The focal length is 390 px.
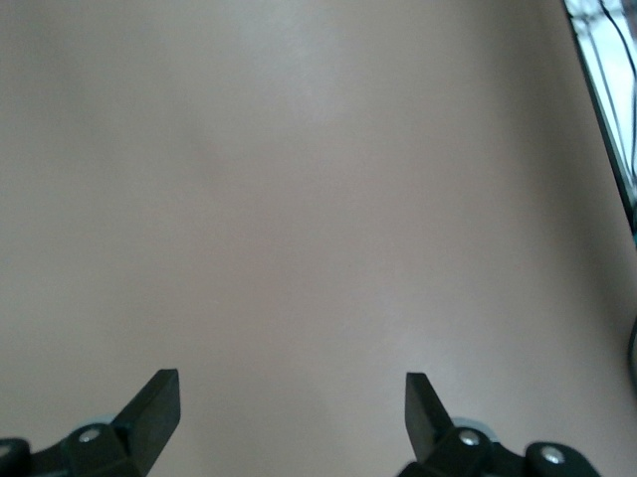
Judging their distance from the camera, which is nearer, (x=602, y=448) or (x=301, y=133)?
(x=301, y=133)

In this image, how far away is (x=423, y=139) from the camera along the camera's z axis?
1.555 feet

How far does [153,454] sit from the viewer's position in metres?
0.128

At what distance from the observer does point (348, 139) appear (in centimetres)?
46.7

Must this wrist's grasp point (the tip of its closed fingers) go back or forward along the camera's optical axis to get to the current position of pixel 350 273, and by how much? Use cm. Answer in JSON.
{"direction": "forward", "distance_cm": 31.4}

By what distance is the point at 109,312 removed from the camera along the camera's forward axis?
456 millimetres

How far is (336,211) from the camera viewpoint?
47.1 cm

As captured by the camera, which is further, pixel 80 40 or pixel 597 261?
pixel 597 261

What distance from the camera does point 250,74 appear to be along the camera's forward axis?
17.81 inches

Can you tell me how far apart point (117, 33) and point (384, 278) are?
1.397ft

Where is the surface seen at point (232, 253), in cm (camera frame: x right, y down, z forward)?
(-10.7, 1.7, 46.4)

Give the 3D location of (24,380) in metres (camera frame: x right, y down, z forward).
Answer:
(-0.352, 0.167, 0.453)

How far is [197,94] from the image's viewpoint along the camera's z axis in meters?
0.449

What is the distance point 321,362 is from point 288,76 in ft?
1.153

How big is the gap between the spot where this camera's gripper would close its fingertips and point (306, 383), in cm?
33.9

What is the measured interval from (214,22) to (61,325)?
0.401 metres

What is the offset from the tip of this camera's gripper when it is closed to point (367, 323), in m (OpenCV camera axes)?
(0.069, 0.045, 0.319)

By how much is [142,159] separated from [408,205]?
0.322 m

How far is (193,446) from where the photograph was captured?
0.472 m

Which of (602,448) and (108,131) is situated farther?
(602,448)

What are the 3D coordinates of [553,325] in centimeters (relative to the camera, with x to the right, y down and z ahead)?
(30.5, 11.2, 50.0)

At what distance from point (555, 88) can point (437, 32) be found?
164 millimetres

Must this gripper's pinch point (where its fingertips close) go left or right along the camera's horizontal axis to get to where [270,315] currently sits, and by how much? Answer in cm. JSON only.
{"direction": "left", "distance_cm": 5.1}

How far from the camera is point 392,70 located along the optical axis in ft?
1.527

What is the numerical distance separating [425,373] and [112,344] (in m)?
0.387
